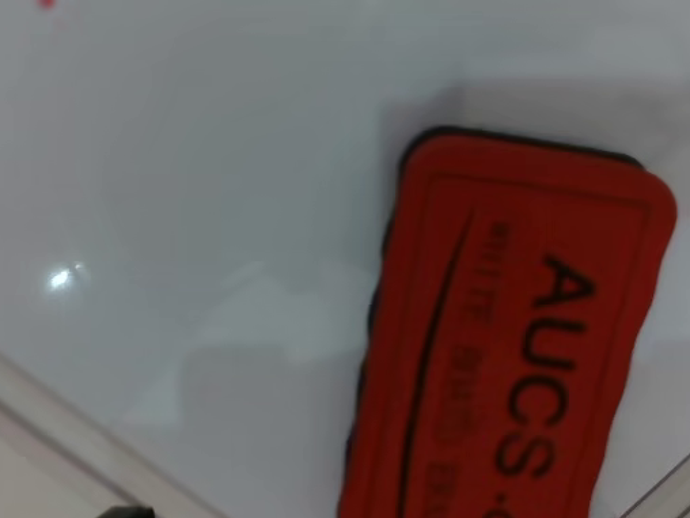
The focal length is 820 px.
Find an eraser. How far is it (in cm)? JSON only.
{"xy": [504, 369], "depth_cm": 17.6}
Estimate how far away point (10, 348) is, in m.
0.195
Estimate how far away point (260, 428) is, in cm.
19.9
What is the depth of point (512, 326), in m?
0.172
